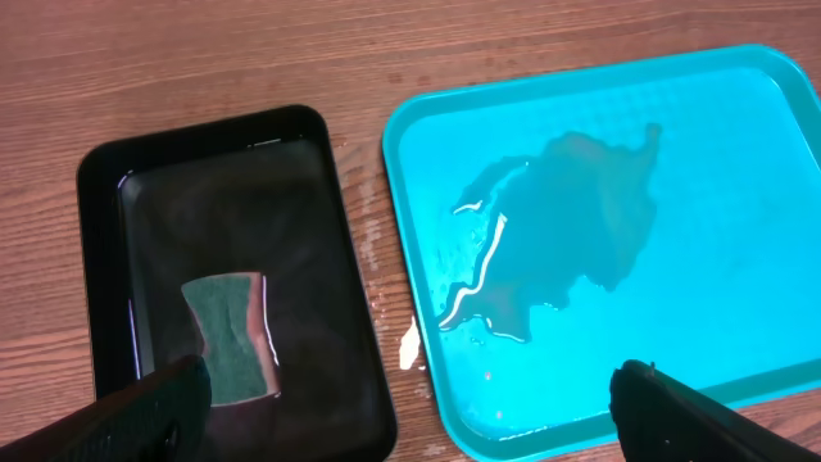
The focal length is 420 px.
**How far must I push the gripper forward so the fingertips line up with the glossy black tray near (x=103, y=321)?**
6.4 inches in the pointing direction.

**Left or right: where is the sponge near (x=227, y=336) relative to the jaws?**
Left, that's it.

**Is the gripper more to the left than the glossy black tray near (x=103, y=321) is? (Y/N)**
N.

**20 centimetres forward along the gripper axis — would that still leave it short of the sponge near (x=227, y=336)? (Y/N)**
N.

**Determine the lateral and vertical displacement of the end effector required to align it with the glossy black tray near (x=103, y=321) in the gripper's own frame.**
Move the gripper 8.6 inches left and 4.4 inches down.

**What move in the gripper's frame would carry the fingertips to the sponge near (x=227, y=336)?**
In the tool frame, the offset from the fingertips to the sponge near (x=227, y=336) is 5.1 inches left, 4.9 inches down and 6.3 inches forward.

